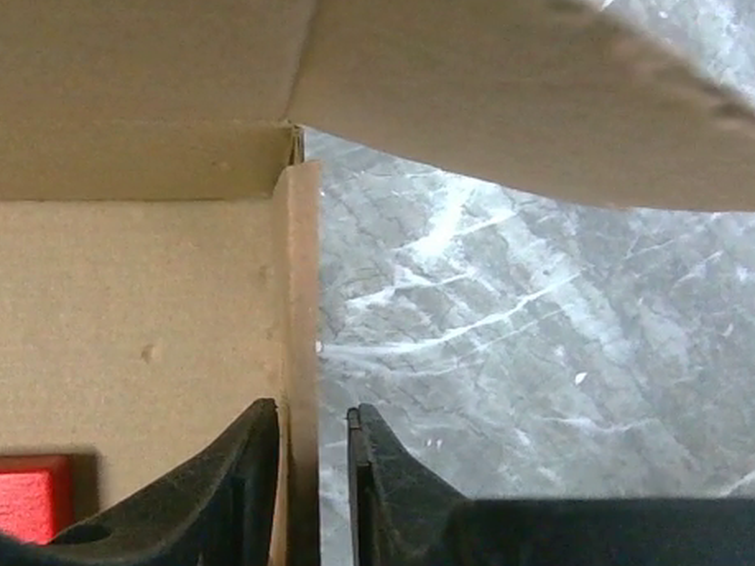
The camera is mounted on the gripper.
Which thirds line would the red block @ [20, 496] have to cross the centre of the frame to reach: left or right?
Right
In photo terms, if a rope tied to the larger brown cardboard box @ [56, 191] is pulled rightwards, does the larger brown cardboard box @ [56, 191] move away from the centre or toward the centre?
Toward the centre
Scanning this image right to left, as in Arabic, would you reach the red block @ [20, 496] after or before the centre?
After
